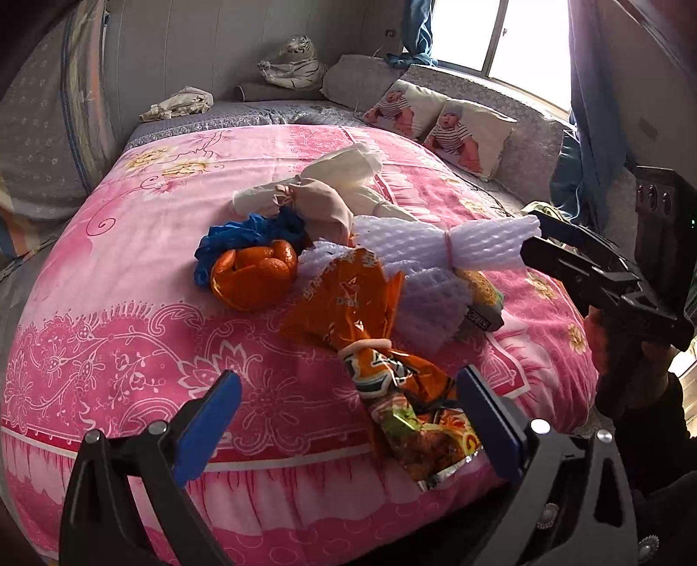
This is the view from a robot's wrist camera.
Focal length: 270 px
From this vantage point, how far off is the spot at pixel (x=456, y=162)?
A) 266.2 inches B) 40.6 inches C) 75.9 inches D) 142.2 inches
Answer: B) 40.6 inches
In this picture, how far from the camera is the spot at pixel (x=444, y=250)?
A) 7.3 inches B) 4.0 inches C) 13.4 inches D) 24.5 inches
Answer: A) 7.3 inches
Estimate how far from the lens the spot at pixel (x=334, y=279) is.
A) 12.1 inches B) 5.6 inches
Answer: B) 5.6 inches
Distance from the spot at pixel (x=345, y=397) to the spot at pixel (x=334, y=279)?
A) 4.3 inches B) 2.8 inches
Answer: B) 2.8 inches
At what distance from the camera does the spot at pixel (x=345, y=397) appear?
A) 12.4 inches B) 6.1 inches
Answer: B) 6.1 inches
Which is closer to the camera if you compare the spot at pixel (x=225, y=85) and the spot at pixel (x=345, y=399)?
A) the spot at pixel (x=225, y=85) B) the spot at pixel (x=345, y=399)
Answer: B) the spot at pixel (x=345, y=399)
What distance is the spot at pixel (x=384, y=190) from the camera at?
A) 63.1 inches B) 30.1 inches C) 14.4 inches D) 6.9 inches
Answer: C) 14.4 inches
